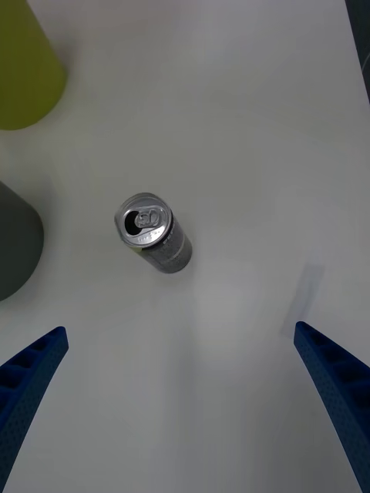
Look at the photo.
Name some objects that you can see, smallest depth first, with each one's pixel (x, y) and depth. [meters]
1. silver soda can: [144, 222], 0.267 m
2. dark gray cup: [21, 232], 0.364 m
3. yellow-green cup: [33, 78], 0.426 m

